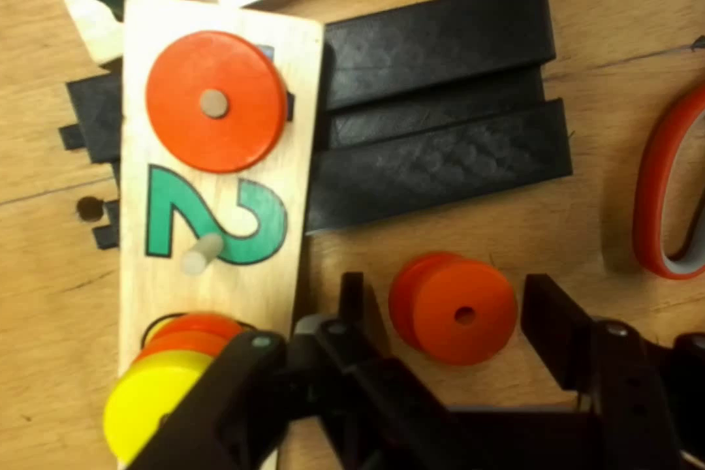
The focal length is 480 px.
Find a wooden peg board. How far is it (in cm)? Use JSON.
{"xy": [245, 288], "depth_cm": 15.0}
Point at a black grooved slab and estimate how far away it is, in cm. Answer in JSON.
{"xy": [381, 180], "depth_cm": 15.8}
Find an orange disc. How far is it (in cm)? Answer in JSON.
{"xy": [210, 62], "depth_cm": 12.5}
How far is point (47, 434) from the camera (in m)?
0.184
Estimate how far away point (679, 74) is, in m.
0.170
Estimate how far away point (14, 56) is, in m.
0.160
